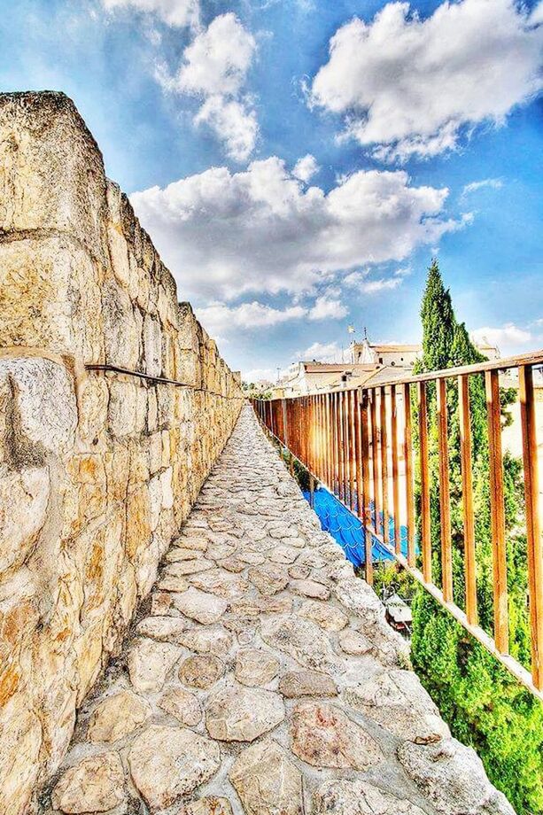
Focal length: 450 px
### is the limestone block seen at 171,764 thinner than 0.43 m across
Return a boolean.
true

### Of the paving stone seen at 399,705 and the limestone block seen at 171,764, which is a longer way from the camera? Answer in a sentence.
The more distant is the paving stone.

